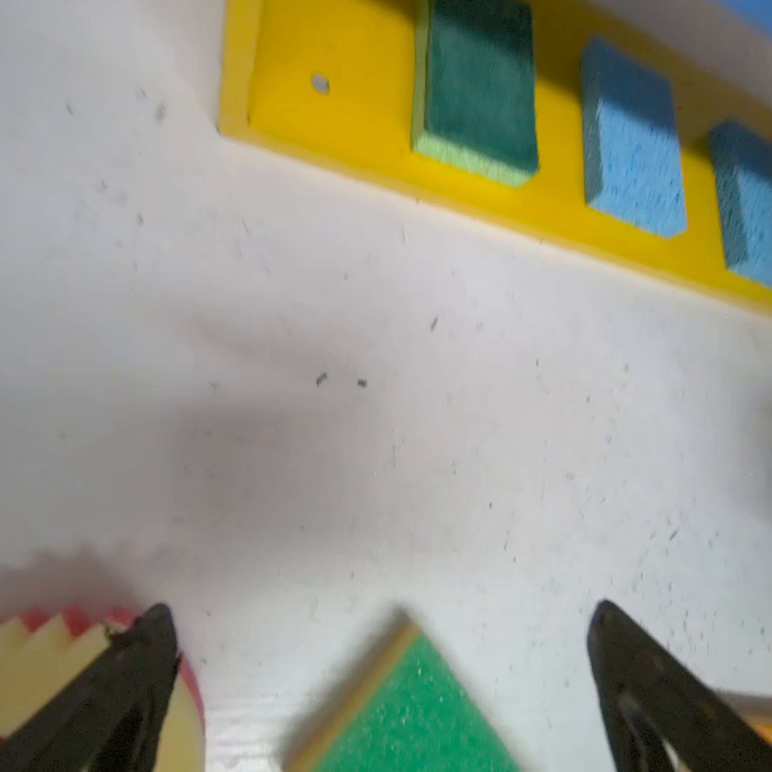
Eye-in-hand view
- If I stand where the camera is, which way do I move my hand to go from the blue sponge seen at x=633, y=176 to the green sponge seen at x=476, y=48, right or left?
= left
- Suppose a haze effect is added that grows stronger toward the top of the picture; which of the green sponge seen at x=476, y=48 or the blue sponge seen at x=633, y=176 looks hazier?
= the green sponge
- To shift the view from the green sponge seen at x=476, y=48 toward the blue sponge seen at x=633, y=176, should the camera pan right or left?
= right
